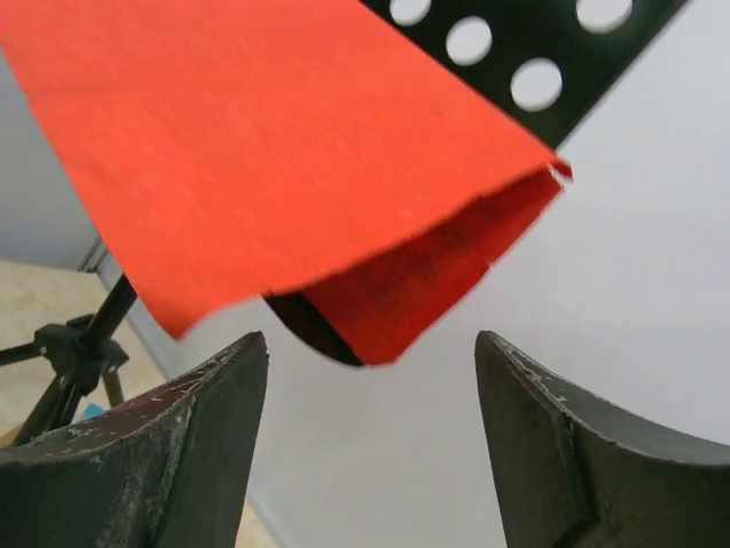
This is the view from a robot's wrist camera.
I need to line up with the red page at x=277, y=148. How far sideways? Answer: left 3 centimeters
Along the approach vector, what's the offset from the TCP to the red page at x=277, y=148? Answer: 6 centimeters
